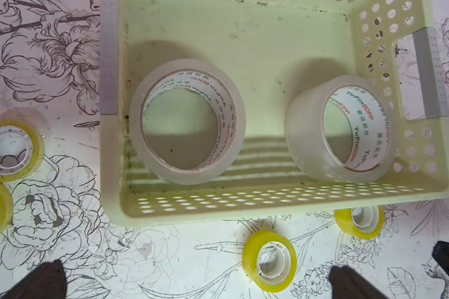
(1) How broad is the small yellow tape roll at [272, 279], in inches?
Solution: It measures about 2.1 inches.
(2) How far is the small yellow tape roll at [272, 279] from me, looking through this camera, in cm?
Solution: The depth is 26.2 centimetres.
